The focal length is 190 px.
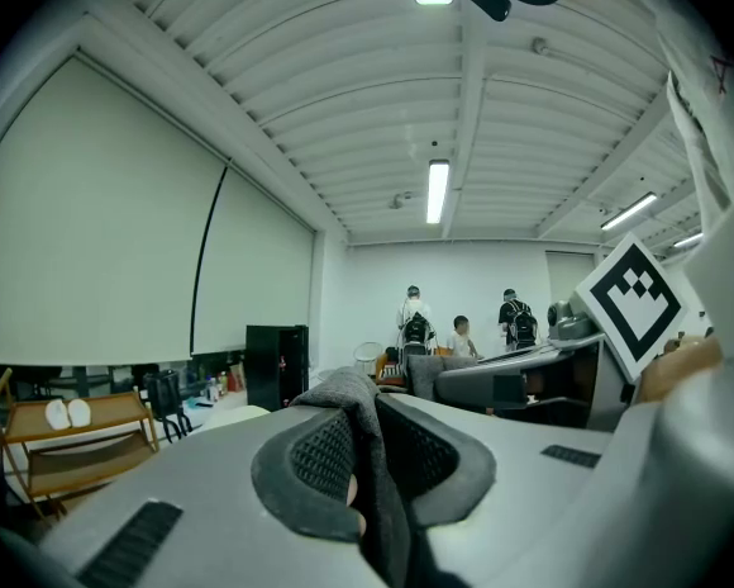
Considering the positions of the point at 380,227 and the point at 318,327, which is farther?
the point at 380,227

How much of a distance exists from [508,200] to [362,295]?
117.64 inches

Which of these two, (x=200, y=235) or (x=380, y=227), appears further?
(x=380, y=227)

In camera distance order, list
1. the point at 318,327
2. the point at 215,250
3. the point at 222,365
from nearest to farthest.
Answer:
the point at 215,250, the point at 222,365, the point at 318,327

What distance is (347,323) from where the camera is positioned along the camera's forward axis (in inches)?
145.42

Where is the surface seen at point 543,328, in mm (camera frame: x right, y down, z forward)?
(3267, 624, 2769)

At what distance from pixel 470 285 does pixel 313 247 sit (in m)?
2.86

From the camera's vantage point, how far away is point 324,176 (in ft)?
7.30

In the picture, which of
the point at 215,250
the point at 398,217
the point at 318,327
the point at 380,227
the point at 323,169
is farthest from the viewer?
the point at 380,227

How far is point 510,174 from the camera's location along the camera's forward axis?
1842 millimetres

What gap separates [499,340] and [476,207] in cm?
230.5

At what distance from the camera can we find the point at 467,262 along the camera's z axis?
3364mm

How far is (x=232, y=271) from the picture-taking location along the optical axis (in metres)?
1.58

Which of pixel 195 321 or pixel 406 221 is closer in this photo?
pixel 195 321

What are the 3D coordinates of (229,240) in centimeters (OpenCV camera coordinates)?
(-129.1, -51.5, 154.9)

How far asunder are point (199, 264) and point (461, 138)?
2.50 meters

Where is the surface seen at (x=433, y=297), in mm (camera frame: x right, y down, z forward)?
(1223, 55, 3415)

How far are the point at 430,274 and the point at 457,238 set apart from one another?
2.784ft

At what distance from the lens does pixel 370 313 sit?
3638 millimetres

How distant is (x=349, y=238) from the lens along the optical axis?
388.0 cm

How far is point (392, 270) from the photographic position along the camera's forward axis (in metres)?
3.69

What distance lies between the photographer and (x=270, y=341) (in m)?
1.40

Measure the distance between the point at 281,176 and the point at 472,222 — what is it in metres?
3.15
